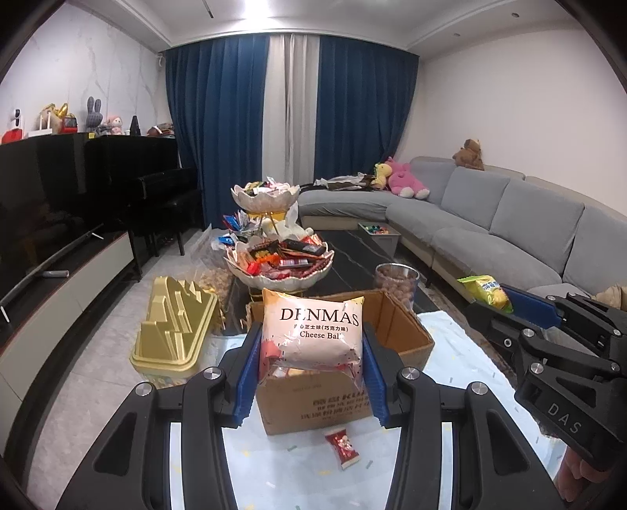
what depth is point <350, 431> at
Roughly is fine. Around 30 cm.
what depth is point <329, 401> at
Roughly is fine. Around 27 cm.
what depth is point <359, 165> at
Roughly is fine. Around 263 cm.
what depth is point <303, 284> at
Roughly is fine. Around 55 cm.
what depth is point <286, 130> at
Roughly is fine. Around 229 cm.
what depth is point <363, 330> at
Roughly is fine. Around 11 cm.
